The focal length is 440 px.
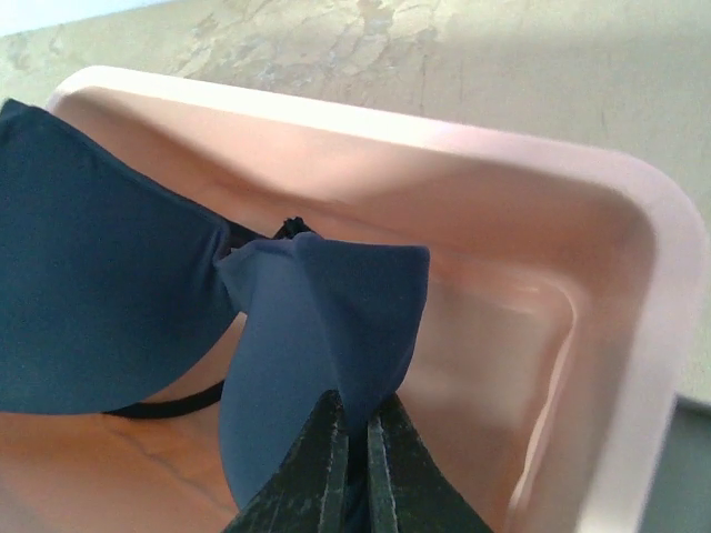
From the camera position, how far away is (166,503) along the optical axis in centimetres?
23.2

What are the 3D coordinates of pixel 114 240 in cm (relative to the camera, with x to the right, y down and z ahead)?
(-11.4, -1.1, 20.4)

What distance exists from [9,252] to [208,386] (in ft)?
0.502

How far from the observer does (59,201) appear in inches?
7.88

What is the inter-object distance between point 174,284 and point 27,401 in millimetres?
81

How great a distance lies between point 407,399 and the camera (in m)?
0.267

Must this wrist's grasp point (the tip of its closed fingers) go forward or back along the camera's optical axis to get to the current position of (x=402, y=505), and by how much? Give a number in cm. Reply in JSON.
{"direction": "back", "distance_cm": 4.0}

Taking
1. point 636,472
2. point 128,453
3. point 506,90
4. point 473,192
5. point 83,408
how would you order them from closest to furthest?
point 636,472 < point 473,192 < point 83,408 < point 128,453 < point 506,90

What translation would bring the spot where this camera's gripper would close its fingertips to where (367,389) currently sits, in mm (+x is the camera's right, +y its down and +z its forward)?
(2, -8, -8)

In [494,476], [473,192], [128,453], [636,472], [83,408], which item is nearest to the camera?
[636,472]

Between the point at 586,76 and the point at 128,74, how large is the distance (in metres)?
0.273

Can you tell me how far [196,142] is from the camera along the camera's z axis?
9.21 inches

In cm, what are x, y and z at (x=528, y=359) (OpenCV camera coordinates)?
(9.9, 5.5, 25.0)

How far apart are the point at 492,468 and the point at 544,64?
261 millimetres

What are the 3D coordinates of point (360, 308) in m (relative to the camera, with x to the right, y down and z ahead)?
(0.001, 0.010, 0.100)

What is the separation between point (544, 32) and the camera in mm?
301

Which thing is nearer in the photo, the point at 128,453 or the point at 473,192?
the point at 473,192

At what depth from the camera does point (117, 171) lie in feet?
0.679

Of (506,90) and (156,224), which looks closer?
(156,224)

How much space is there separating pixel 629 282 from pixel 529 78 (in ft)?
0.701

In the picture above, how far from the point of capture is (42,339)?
0.193 meters

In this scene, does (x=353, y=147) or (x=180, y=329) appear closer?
(x=353, y=147)

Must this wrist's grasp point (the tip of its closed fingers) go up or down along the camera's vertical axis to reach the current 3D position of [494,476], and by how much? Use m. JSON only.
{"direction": "down", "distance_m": 0.085}

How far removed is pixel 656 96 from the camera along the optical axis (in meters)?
0.265

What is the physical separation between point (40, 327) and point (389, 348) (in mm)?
179

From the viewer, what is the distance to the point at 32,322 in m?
0.193

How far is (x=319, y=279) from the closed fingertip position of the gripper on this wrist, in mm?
32
